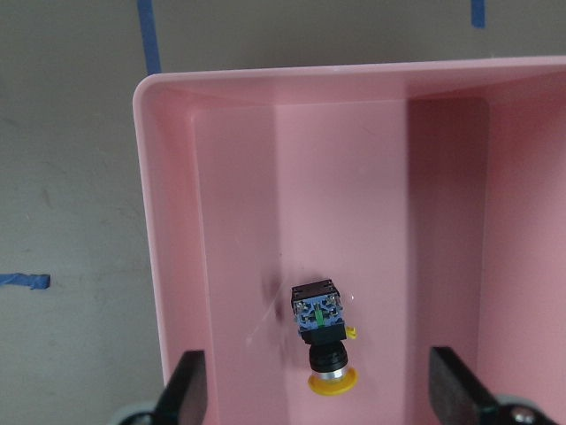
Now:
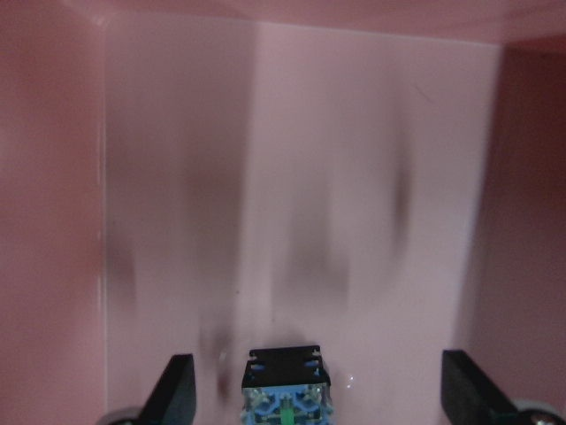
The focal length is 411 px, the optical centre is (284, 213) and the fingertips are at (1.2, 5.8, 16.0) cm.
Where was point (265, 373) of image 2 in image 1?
[303, 293]
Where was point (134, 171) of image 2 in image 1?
[216, 193]
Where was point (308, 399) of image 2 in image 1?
[328, 304]
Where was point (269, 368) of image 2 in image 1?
[305, 291]
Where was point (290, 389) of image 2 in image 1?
[318, 298]
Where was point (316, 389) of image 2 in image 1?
[332, 297]
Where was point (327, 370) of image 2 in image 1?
[337, 289]
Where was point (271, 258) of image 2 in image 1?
[297, 233]
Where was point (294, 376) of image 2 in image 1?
[320, 292]
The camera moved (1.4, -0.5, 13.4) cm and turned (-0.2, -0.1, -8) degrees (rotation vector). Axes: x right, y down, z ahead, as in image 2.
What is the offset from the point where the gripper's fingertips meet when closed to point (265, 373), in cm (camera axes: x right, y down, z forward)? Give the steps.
Match in image 1: (303, 293)
Lens distortion: small
Without the rotation = (303, 293) rotated by (0.2, 0.1, 8) degrees = (292, 293)
Shift in y = 293 − 373 = -80 px
Pixels from centre = 293 − 213 = 80 px
Depth = (focal length × move down − pixels from centre × move ahead) / shift = (411 × (-0.5) − 80 × 13.4) / (-80) = (-205.5 − 1072) / (-80) = -1277.5 / (-80) = 16.0 cm
Right of the camera = (x − centre x) × depth / focal length = (265 − 284) × 16.0 / 411 = -0.7 cm
Down from the camera = (y − centre y) × depth / focal length = (373 − 213) × 16.0 / 411 = 6.2 cm
From the fingertips = (right, down, depth) − fingertips = (-0.7, 6.2, 16.0) − (1.2, 5.8, 16.0) = (-1.9, 0.4, 0.0) cm
Is that point where the fingertips would close? yes
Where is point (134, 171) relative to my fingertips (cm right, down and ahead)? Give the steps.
Match in image 1: (216, 193)
Lens distortion: small
Without the rotation = (216, 193) rotated by (0.2, 0.1, 8) degrees = (220, 182)
Shift in x = 220 − 134 = 86 px
Pixels from centre = 220 − 284 = -64 px
Depth = (focal length × move right − pixels from centre × move ahead) / shift = (411 × 1.4 − (-64) × 13.4) / 86 = (575.4 − (-857.6)) / 86 = 1433 / 86 = 16.7 cm
Right of the camera = (x − centre x) × depth / focal length = (134 − 284) × 16.7 / 411 = -6.1 cm
Down from the camera = (y − centre y) × depth / focal length = (171 − 213) × 16.7 / 411 = -1.7 cm
From the fingertips = (right, down, depth) − fingertips = (-6.1, -1.7, 16.7) − (1.2, 5.8, 16.0) = (-7.3, -7.5, 0.7) cm
Is that point where the fingertips would close? no
